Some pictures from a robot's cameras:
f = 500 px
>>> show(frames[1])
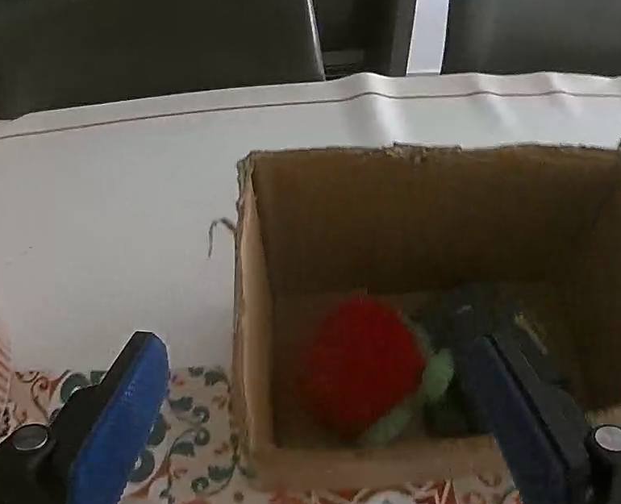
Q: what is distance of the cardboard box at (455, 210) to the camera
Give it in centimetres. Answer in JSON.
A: {"result_cm": 28.1}
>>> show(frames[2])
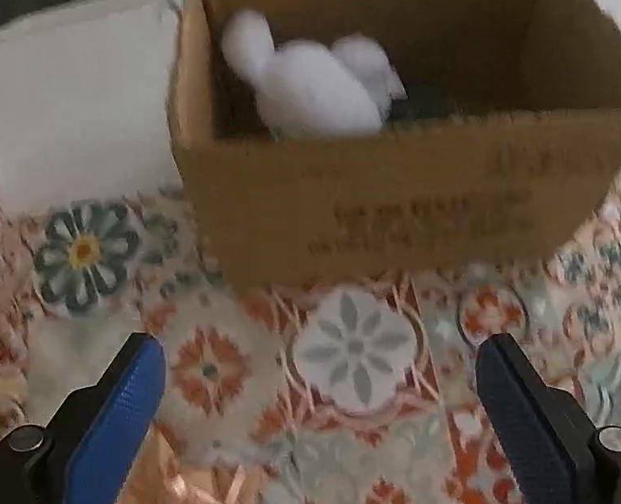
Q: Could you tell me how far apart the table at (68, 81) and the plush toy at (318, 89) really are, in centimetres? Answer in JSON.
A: {"result_cm": 31.1}
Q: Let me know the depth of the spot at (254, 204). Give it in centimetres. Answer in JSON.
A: {"result_cm": 22.8}
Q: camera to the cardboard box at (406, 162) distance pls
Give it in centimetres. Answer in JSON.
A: {"result_cm": 20.6}
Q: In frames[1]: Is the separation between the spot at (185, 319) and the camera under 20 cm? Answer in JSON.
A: {"result": false}
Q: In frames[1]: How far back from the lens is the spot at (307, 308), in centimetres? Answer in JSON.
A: {"result_cm": 35.2}
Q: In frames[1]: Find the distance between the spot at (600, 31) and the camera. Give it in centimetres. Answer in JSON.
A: {"result_cm": 52.8}
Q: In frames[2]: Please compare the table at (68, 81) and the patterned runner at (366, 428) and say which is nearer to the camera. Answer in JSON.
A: {"result": "patterned runner"}
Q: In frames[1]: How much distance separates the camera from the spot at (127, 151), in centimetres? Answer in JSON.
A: {"result_cm": 45.4}
